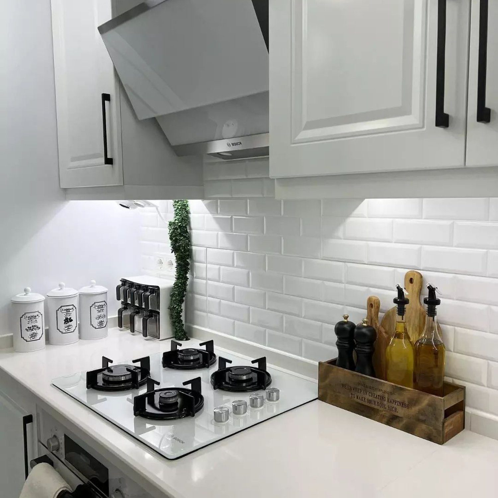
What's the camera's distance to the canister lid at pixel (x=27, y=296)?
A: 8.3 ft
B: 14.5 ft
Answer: A
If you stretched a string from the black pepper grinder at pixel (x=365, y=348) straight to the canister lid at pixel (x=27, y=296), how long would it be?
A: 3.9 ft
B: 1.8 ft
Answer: A
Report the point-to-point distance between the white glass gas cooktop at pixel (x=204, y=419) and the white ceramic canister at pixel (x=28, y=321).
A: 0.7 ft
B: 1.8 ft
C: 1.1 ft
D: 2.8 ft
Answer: D
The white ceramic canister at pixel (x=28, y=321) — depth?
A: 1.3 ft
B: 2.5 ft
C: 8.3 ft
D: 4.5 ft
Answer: C
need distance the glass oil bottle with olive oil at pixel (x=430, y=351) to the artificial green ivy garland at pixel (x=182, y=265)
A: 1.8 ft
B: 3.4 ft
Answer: B
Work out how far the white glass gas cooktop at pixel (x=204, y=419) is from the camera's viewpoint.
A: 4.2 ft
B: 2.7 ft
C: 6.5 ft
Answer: C
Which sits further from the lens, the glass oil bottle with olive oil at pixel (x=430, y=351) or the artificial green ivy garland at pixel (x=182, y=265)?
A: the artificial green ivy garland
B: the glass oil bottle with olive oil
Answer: A
